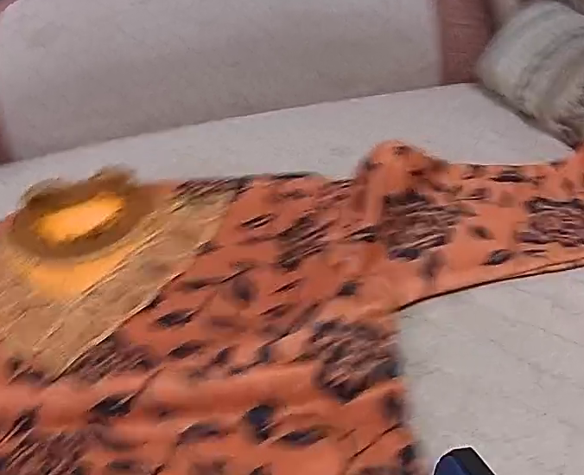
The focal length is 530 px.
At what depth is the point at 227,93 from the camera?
2.292ft

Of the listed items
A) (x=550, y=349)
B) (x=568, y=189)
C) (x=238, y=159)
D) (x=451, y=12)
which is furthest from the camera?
(x=451, y=12)

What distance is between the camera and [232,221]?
1.464 feet

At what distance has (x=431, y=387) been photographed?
0.302 m

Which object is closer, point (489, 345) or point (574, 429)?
point (574, 429)

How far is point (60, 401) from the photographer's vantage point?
0.964 ft

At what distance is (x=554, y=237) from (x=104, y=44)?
592 millimetres

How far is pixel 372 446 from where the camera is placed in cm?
26.2

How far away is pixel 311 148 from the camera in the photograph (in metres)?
0.577

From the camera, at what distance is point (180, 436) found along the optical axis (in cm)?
27.7

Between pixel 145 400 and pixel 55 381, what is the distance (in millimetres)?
67

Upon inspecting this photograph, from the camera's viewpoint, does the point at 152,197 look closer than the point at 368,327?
No

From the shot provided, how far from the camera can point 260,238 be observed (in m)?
0.421

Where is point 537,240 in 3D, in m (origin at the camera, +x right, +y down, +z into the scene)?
(0.199, -0.002, 0.400)

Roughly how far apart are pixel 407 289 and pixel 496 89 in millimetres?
415

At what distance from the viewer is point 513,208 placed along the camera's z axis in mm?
436

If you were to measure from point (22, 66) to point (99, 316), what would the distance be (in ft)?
1.580

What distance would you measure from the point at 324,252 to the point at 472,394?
153mm

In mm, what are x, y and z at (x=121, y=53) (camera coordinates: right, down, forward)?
(-221, -253, 667)

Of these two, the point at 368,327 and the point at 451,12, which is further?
the point at 451,12

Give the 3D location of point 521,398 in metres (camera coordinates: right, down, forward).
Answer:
(0.139, 0.090, 0.287)

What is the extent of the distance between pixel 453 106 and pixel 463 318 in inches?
15.05

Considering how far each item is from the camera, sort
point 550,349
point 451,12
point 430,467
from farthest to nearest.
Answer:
1. point 451,12
2. point 550,349
3. point 430,467
